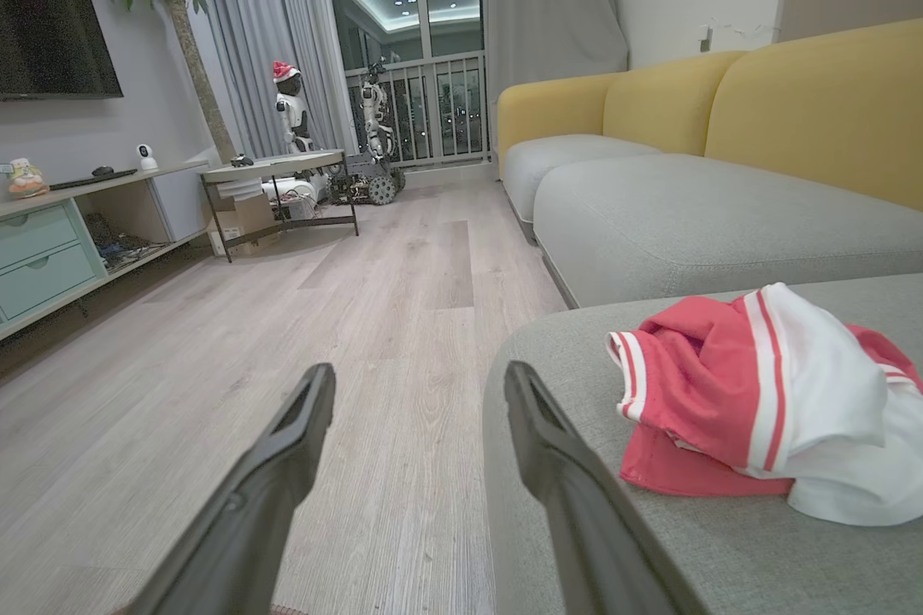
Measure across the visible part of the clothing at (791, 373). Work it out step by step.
Physical size ≈ 12.5 cm
Edge pixels: (771, 493), (804, 300)
Size in the image = √((804 - 771)² + (493 - 300)²) = 196 px
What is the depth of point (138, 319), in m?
1.771
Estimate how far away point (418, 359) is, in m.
1.181
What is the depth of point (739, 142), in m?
1.375
